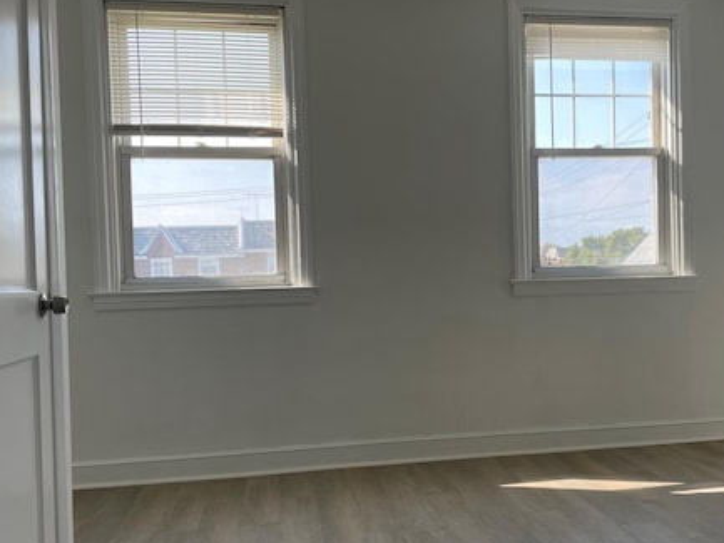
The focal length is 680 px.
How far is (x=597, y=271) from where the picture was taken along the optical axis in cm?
375

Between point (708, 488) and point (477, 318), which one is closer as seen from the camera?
point (708, 488)

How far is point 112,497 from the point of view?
327 cm

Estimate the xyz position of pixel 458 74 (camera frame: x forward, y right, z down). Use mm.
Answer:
(3616, 518, -1045)

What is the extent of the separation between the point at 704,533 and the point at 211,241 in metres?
2.59

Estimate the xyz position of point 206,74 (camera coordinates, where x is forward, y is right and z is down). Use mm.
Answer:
(3543, -770, -987)

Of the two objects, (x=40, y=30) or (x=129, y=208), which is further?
(x=129, y=208)

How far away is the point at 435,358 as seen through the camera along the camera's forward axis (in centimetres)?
362

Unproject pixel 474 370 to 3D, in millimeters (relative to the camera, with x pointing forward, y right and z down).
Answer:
(3638, 606, 532)

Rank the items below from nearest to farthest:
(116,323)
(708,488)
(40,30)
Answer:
(40,30) → (708,488) → (116,323)

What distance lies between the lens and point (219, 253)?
141 inches

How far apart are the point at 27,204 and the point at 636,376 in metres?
3.11

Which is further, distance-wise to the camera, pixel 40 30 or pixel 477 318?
pixel 477 318

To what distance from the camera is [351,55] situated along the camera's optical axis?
356 cm

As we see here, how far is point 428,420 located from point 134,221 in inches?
71.4

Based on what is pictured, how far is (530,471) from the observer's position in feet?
10.8

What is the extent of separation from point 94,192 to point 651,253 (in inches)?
117

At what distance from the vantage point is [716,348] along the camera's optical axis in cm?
376

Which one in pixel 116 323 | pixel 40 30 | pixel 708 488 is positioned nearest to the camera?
pixel 40 30

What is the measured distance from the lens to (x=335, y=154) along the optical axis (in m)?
3.56

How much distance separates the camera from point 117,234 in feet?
11.5

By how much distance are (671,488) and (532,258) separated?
1.37 meters

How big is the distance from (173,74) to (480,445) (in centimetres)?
248
